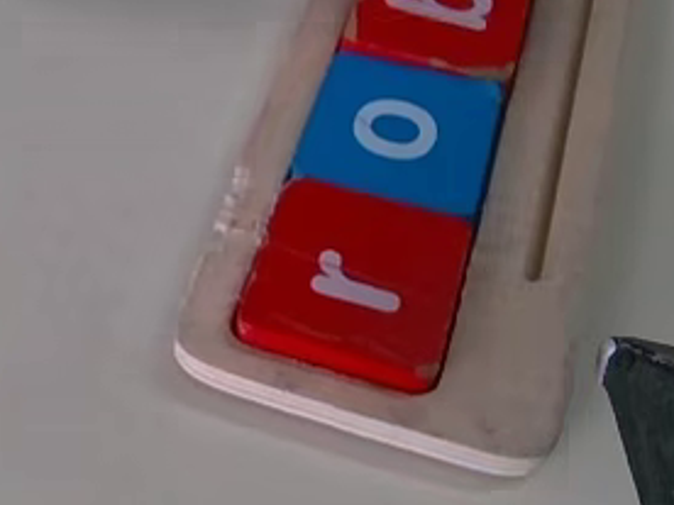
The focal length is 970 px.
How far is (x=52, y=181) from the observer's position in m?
0.163

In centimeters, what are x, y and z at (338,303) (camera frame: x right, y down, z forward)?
(0.0, 0.8, 14.9)

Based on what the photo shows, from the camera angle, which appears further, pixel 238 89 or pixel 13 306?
pixel 238 89

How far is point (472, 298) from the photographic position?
157mm

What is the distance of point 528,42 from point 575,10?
0.046 ft

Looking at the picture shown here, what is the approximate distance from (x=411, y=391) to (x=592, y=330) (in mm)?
34

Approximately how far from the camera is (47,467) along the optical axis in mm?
136

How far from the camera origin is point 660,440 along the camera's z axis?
9.6 centimetres

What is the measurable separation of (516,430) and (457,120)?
56 millimetres

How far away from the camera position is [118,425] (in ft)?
0.462

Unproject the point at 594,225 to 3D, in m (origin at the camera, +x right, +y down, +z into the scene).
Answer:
(0.043, -0.004, 0.172)

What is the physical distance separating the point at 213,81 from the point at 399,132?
36 millimetres

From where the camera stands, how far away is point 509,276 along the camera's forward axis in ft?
0.525

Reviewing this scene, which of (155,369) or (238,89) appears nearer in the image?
(155,369)

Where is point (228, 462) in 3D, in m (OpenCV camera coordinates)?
(-0.016, 0.031, 0.140)

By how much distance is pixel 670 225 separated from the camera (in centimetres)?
17.4

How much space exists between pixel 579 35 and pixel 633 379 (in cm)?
10.9

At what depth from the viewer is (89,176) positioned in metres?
0.164

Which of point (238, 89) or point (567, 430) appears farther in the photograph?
point (238, 89)

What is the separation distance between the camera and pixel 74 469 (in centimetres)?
13.6

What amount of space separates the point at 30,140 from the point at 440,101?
0.237 ft
